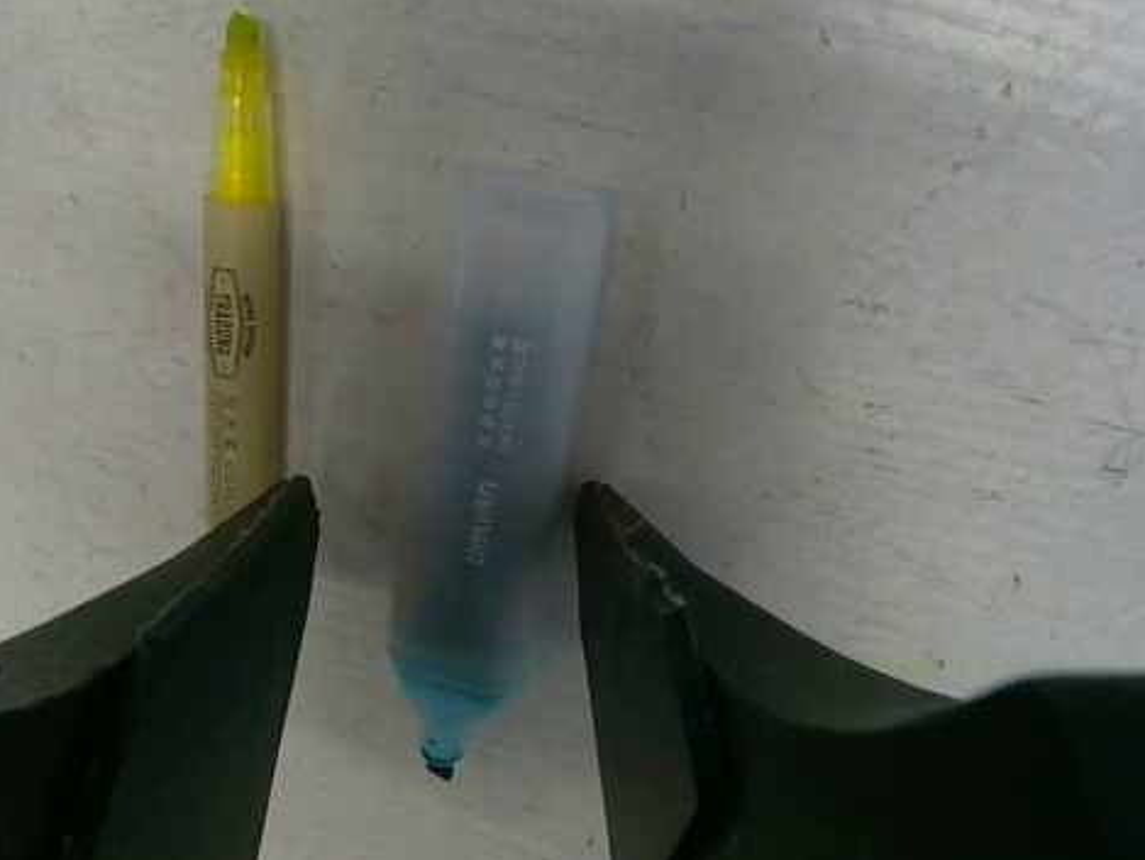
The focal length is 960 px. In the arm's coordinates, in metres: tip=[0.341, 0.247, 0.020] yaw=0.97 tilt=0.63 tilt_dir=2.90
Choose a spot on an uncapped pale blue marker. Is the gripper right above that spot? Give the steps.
Uncapped pale blue marker: pixel (496, 448)
Spot straight below the gripper: (443, 506)
Error right in the image ≈ 0.010 m
Error up in the image ≈ 0.013 m
Image right, in the arm's axes = (cos(yaw), sin(yaw)) = (cos(0.97), sin(0.97)) = (0.565, 0.825)
Image up, in the arm's axes = (-sin(yaw), cos(yaw)) = (-0.825, 0.565)
Move = error right * image right + error up * image up = 0.010 * (0.565, 0.825) + 0.013 * (-0.825, 0.565) = (-0.005, 0.016) m
Goal = tip + move = (0.341, 0.247) + (-0.005, 0.016) = (0.336, 0.263) m
Distance to move = sqrt((-0.005)^2 + 0.016^2) = 0.017 m
Lined up (within 0.02 m)? 0.017 < 0.02, so yes
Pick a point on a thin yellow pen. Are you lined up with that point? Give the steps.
Thin yellow pen: pixel (240, 289)
Spot straight below the gripper: (443, 506)
Error right in the image ≈ -0.029 m
Error up in the image ≈ 0.033 m
Image right, in the arm's axes = (cos(yaw), sin(yaw)) = (cos(0.97), sin(0.97)) = (0.565, 0.825)
Image up, in the arm's axes = (-sin(yaw), cos(yaw)) = (-0.825, 0.565)
Move = error right * image right + error up * image up = -0.029 * (0.565, 0.825) + 0.033 * (-0.825, 0.565) = (-0.044, -0.005) m
Goal = tip + move = (0.341, 0.247) + (-0.044, -0.005) = (0.297, 0.242) m
Distance to move = sqrt((-0.044)^2 + (-0.005)^2) = 0.044 m
Lined up (within 0.02 m)? 0.044 >= 0.02, so no
